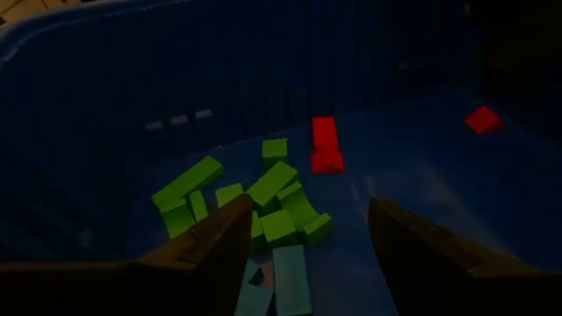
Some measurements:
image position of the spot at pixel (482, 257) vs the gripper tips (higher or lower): lower
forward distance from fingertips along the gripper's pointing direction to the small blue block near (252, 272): 11.0 cm
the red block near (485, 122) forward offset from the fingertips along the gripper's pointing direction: 26.9 cm
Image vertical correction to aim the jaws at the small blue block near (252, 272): down
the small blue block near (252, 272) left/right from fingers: left by 3.5 cm
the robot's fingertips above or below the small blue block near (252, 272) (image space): above
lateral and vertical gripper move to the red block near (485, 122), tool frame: right by 26.1 cm / down by 3.0 cm
